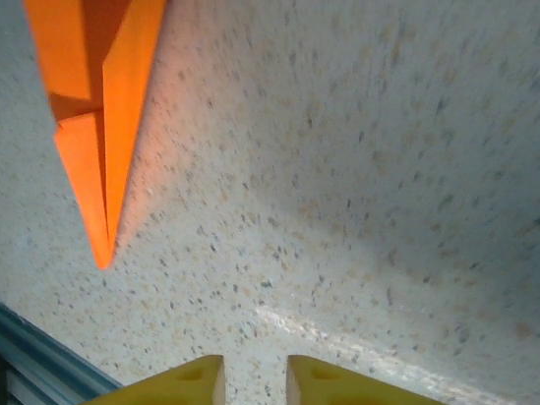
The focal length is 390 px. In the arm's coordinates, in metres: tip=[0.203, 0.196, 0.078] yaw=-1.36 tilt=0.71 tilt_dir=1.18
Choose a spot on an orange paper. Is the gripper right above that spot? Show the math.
Orange paper: pixel (96, 146)
Going straight down, the gripper lands at: (358, 307)
Error right in the image ≈ -0.139 m
Error up in the image ≈ 0.072 m
Image right, in the arm's axes = (cos(yaw), sin(yaw)) = (cos(-1.36), sin(-1.36)) = (0.209, -0.978)
Image up, in the arm's axes = (-sin(yaw), cos(yaw)) = (0.978, 0.209)
Move = error right × image right + error up × image up = -0.139 × (0.209, -0.978) + 0.072 × (0.978, 0.209) = (0.041, 0.151) m
Target = tip + move = (0.203, 0.196) + (0.041, 0.151) = (0.244, 0.347) m
Length of the move = √(0.041² + 0.151²) = 0.156 m
Lined up (within 0.02 m)? 0.156 ≥ 0.02, so no
